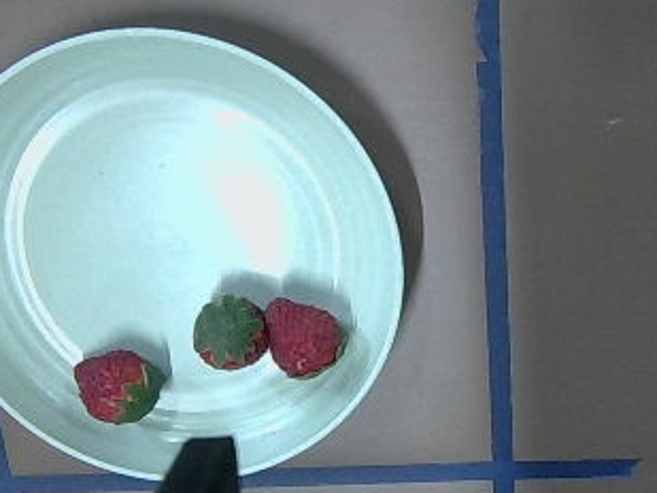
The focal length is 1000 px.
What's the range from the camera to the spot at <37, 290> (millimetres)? 454 millimeters
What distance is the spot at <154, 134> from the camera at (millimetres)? 422 millimeters
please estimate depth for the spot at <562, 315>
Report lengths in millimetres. 430 millimeters
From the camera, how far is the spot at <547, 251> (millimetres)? 421 millimeters
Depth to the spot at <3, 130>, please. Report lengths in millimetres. 421 millimeters
